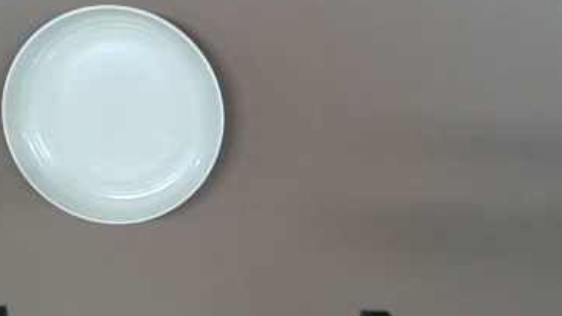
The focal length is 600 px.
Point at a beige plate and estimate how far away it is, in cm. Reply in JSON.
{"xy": [113, 114], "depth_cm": 55.0}
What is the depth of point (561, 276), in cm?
55.9
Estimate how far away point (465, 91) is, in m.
0.53
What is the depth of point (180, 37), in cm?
51.3
